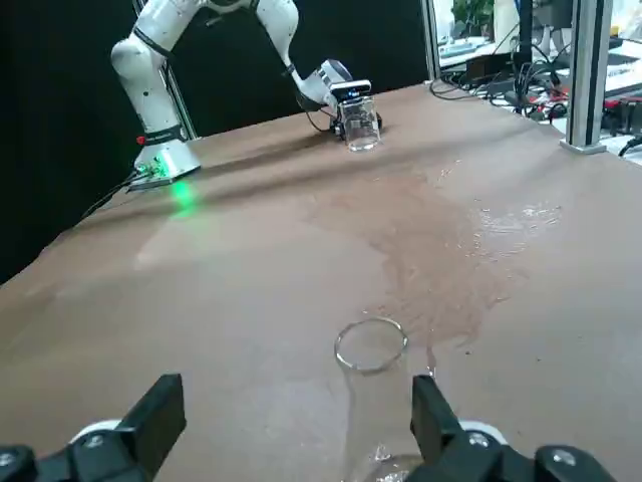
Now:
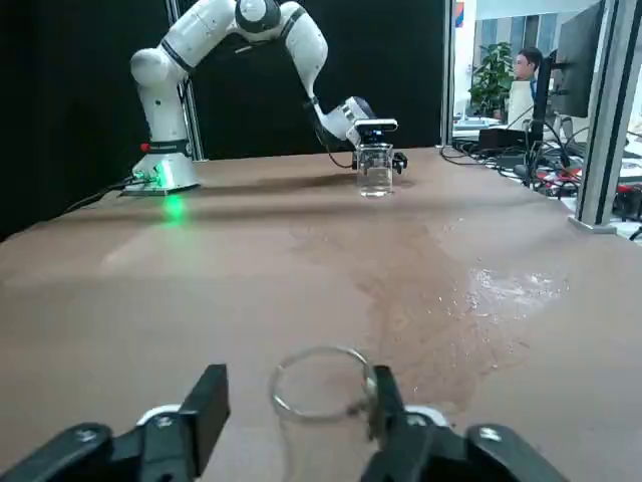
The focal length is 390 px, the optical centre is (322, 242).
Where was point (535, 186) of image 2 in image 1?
[526, 111]
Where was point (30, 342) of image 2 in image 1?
[97, 343]
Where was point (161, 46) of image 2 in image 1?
[134, 35]
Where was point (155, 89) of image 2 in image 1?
[140, 80]
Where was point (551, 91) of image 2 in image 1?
[536, 4]
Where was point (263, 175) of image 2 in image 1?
[259, 145]
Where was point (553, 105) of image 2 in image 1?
[539, 17]
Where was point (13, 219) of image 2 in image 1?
[39, 233]
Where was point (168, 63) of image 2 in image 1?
[146, 52]
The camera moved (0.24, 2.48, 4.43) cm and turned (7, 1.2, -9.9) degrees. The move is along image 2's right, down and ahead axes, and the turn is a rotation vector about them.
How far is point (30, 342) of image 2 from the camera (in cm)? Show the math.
Match in image 1: (97, 343)
Lens distortion: small
With the camera's turn undone = (97, 343) rotated by (-7, -1.2, 9.9) degrees = (59, 354)
Disparity in x = 59 - 30 = 29 px
Pixels from centre = 59 - 322 = -263 px
Depth = (focal length × move right - pixels from centre × move ahead) / disparity = (390 × 0.24 - (-263) × 4.43) / 29 = (93.6 - (-1165.09)) / 29 = 1258.69 / 29 = 43.4 cm
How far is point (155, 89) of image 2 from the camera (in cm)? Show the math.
Match in image 1: (140, 80)
Lens distortion: small
With the camera's turn undone = (140, 80) rotated by (-7, -1.2, 9.9) degrees = (164, 104)
Disparity in y = 104 - 89 = 15 px
Pixels from centre = 104 - 242 = -138 px
Depth = (focal length × move down - pixels from centre × move ahead) / disparity = (390 × 2.48 - (-138) × 4.43) / 15 = (967.2 - (-611.34)) / 15 = 1578.54 / 15 = 105.2 cm
